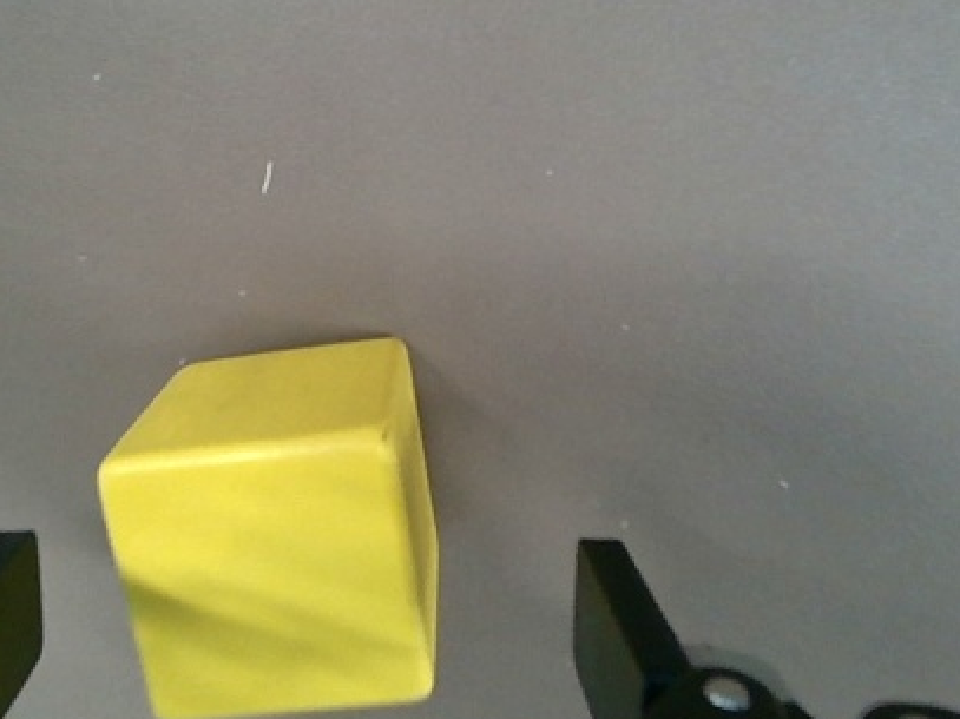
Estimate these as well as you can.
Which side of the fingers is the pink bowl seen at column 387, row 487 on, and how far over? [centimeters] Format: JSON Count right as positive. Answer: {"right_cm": null}
